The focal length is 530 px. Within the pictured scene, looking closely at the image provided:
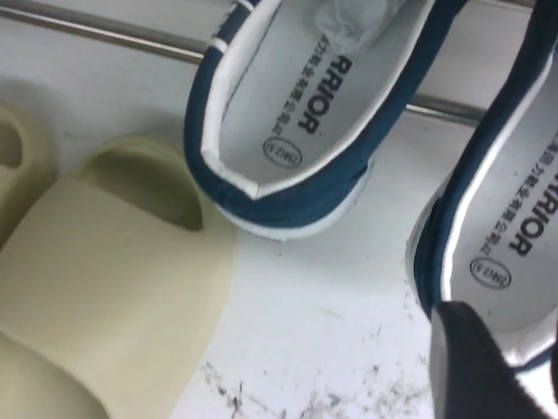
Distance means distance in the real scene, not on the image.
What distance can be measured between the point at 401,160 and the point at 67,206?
18.4 cm

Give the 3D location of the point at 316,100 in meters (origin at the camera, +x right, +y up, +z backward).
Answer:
(0.015, 0.045, -0.217)

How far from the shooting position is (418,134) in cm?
30.6

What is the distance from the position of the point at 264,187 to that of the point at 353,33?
88 millimetres

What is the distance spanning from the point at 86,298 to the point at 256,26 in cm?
14.7

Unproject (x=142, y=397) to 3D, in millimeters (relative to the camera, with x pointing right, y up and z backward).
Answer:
(-68, -93, -263)

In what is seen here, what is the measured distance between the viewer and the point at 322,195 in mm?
169

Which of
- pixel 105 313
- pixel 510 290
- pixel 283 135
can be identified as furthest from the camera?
pixel 105 313

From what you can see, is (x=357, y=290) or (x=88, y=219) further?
(x=357, y=290)

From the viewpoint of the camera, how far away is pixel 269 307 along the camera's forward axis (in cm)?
30.8

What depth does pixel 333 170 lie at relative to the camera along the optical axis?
0.17 meters

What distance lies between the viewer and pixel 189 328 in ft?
0.92

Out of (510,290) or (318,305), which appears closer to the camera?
(510,290)

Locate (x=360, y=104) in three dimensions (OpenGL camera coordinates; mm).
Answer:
(33, 43, -213)

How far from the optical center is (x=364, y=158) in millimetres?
171

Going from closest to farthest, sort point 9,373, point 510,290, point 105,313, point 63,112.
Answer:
point 510,290, point 105,313, point 9,373, point 63,112

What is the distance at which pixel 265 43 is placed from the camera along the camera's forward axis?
221 mm

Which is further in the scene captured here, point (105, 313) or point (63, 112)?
point (63, 112)

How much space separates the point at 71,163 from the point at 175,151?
7.4 centimetres

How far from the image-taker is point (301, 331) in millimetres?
305

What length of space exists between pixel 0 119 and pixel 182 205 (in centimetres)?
12.1

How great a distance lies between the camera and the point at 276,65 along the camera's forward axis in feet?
0.72
